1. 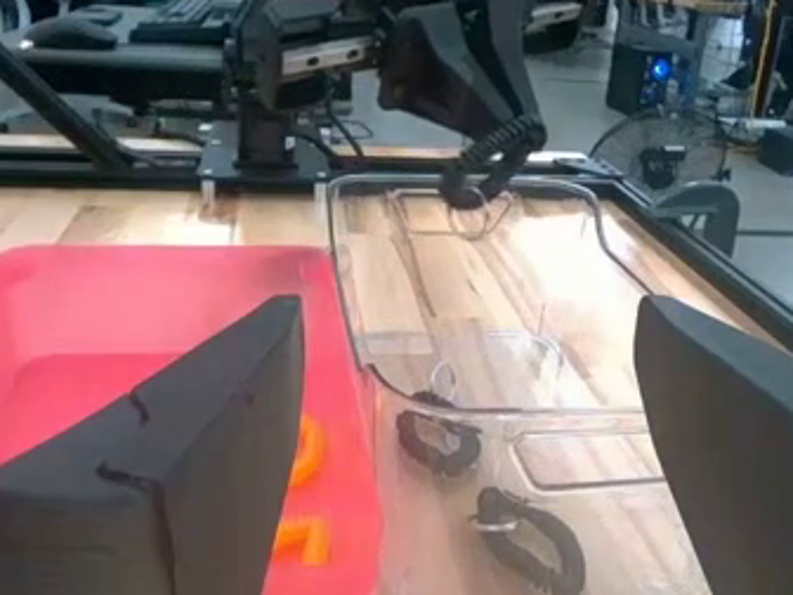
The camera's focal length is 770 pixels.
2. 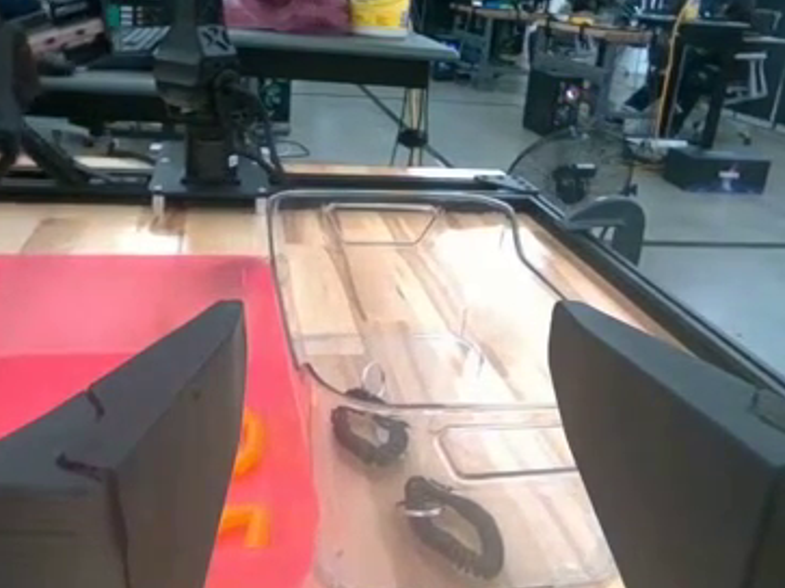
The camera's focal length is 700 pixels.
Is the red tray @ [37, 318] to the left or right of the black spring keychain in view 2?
left
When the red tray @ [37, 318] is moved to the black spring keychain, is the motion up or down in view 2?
down
